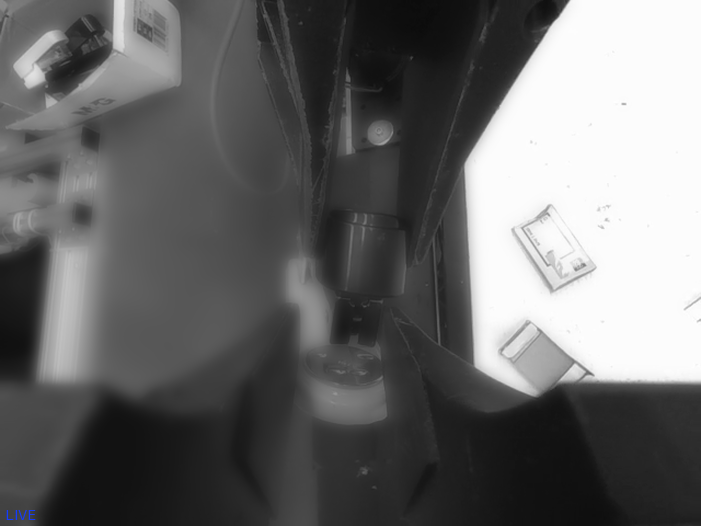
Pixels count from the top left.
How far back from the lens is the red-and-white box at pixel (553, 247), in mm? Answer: 374 mm
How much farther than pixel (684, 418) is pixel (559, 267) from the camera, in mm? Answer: 336 mm
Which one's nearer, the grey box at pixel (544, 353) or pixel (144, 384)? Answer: The grey box at pixel (544, 353)
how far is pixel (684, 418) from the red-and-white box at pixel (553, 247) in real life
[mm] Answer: 375 mm
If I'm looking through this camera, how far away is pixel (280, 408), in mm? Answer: 104 mm
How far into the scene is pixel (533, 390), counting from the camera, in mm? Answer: 370 mm
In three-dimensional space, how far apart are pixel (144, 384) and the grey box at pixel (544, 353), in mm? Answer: 470 mm
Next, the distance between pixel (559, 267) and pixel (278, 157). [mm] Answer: 335 mm
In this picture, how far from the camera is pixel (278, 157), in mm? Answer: 525 mm
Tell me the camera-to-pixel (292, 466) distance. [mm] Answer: 449 mm
